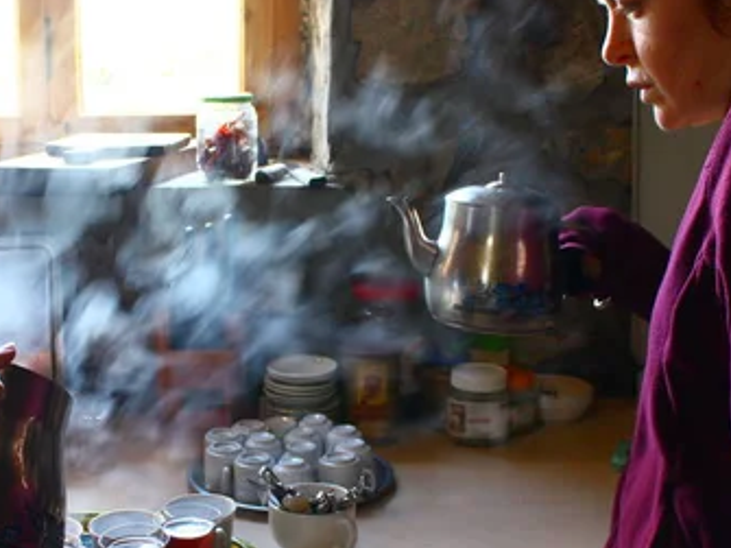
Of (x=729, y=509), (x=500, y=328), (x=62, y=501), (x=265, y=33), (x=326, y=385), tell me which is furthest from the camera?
(x=265, y=33)

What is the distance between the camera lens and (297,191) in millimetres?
1613

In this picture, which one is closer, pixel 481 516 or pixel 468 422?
pixel 481 516

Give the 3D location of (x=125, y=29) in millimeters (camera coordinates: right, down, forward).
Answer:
(-414, -422, 1806)

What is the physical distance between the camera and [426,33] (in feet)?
5.35

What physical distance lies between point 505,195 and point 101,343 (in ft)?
2.35

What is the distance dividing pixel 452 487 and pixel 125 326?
575mm

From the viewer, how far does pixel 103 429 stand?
155 cm

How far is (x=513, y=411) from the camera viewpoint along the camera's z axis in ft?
5.26

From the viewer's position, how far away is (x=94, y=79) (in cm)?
181

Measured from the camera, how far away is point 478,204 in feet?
4.09

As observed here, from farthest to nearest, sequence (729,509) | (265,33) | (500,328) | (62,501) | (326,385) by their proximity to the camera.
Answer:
(265,33) → (326,385) → (500,328) → (62,501) → (729,509)

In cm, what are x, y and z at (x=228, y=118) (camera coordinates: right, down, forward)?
(-21, -24, 164)

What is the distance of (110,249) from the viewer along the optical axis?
1.61 metres

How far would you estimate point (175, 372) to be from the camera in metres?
1.52

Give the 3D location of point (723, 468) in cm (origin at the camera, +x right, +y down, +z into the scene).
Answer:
(24, 13, 75)

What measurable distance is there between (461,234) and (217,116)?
56 cm

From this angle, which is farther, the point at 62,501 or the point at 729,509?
the point at 62,501

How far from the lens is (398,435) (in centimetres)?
158

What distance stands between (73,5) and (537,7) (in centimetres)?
77

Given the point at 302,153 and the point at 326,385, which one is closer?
the point at 326,385

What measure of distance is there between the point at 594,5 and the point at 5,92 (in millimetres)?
986

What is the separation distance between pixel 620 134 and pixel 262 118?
0.60m
